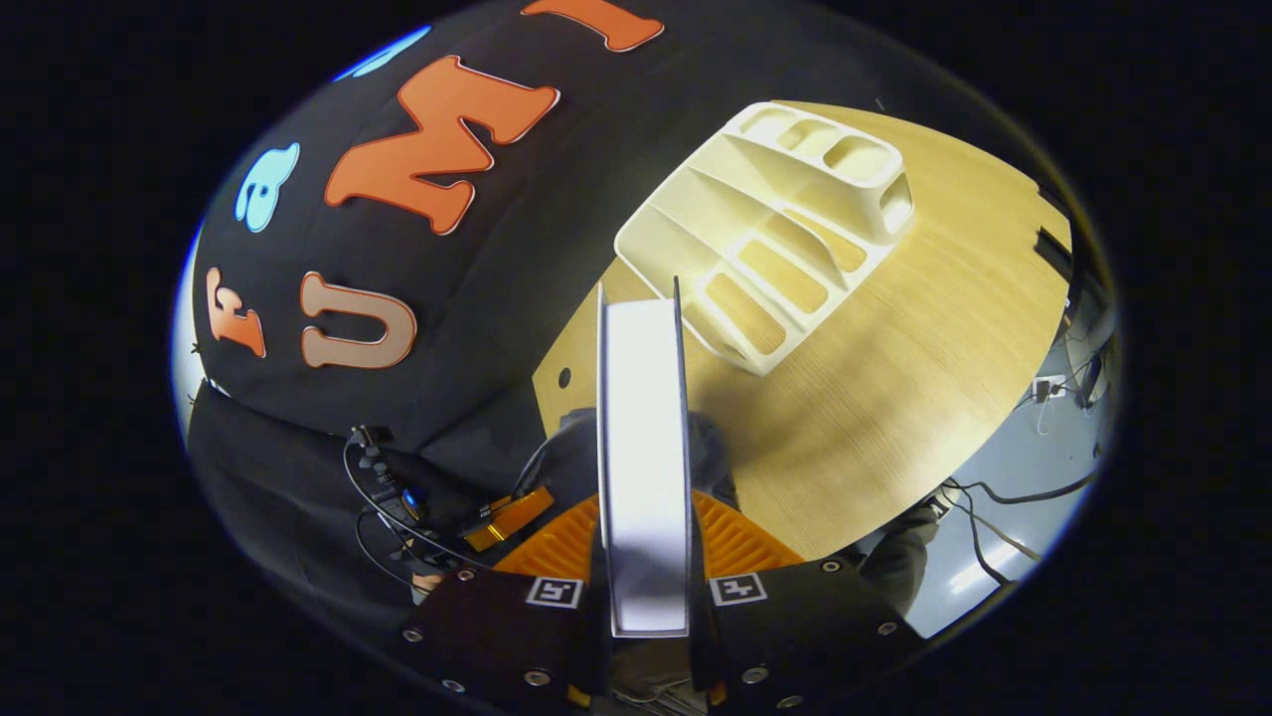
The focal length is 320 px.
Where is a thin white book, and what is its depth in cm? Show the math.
Position in the image: (644, 457)
Edges: (598, 465), (690, 459)
Apparent size = sqrt((690 - 598)^2 + (465 - 459)^2) = 92 px
True size ≈ 3.1 cm
Distance from the camera = focal length * true size / apparent size = 320 * 3.1 / 92 = 10.8 cm
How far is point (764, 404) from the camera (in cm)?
38.6
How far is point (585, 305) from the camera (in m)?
0.786
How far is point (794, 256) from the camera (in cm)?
38.4
